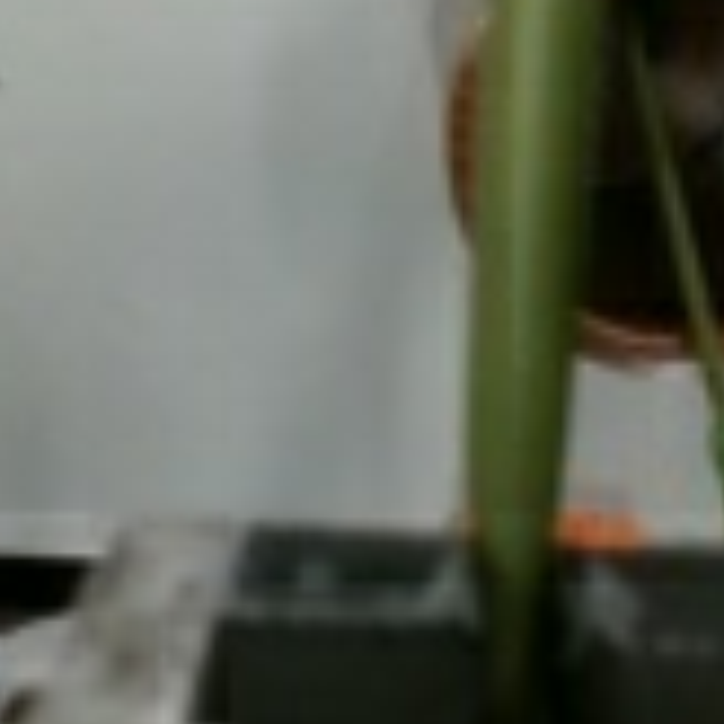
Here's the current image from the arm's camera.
> The spot at pixel 295,110 is how far from the camera (m)?
0.380 meters
> The green flower stem near 525,322 is how far from the camera (m)?
0.066 meters
> The spot at pixel 560,331 is how far from the camera (m)?
0.067 meters
